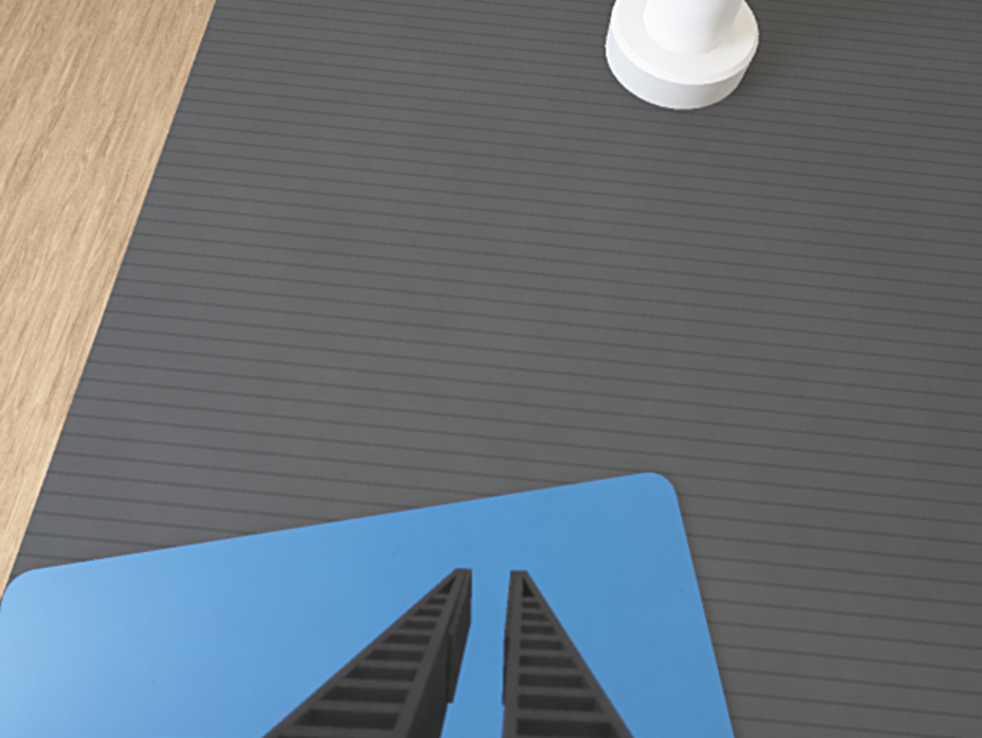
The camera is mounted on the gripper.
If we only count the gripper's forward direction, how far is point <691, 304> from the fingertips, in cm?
13.9 centimeters
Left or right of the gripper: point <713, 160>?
right
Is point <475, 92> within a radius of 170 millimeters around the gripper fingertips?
no
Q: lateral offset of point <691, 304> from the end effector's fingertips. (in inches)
right by 3.9 inches
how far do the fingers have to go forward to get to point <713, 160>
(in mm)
172 millimeters
